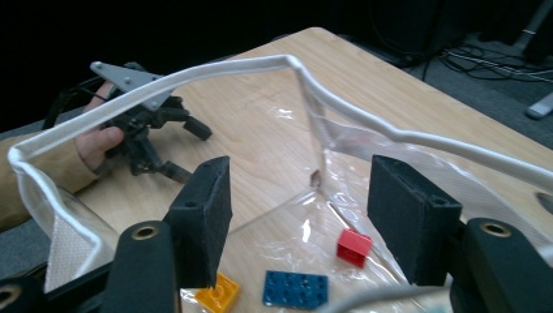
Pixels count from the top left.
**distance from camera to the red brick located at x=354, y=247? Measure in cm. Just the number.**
28.0

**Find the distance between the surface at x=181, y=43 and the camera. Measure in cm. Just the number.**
130.1

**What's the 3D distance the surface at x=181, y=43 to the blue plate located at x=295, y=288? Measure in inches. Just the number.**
51.0

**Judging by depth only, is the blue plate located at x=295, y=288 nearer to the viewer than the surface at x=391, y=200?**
No.

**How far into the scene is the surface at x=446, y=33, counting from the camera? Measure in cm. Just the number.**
152.8

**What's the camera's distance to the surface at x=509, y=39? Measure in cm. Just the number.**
175.1

